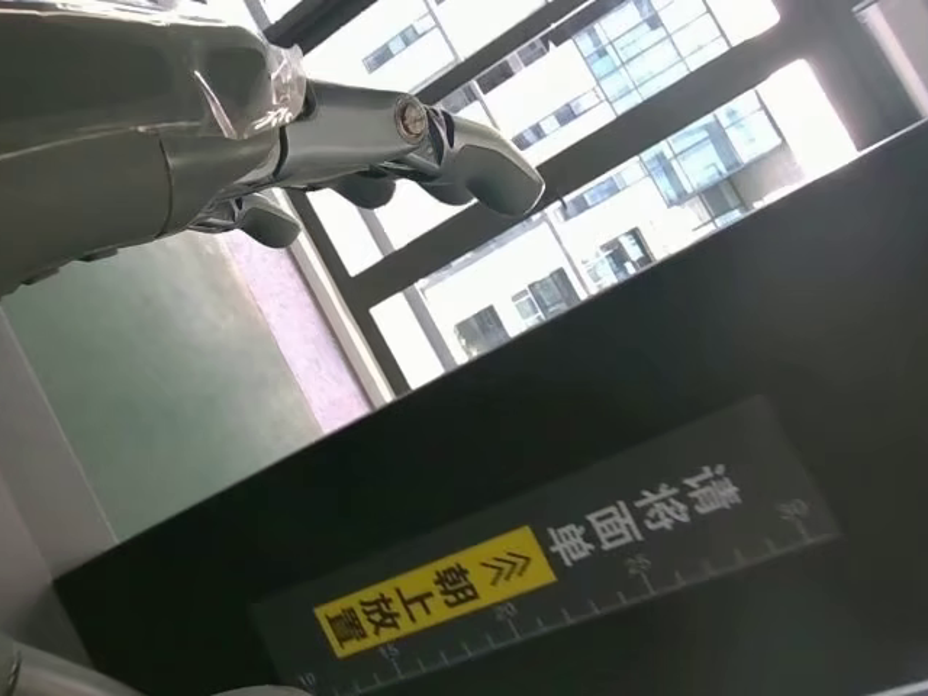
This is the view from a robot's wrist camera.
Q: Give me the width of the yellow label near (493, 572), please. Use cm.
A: 2.3
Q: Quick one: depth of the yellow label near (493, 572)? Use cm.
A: 23.1
